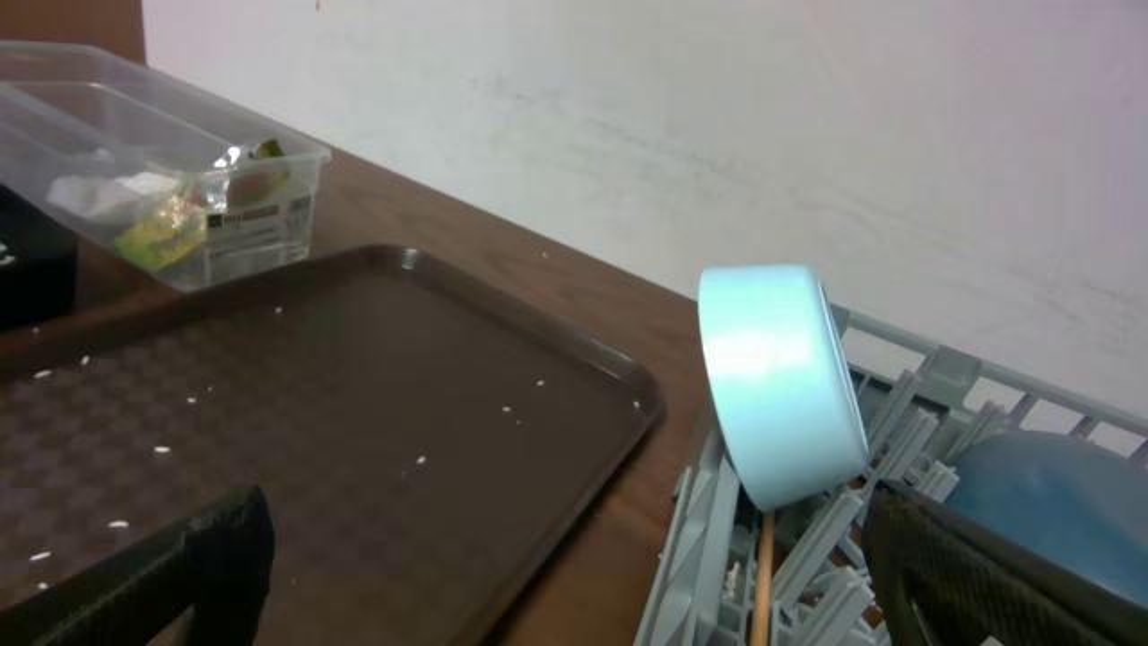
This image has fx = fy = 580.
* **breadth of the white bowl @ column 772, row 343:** 54 mm
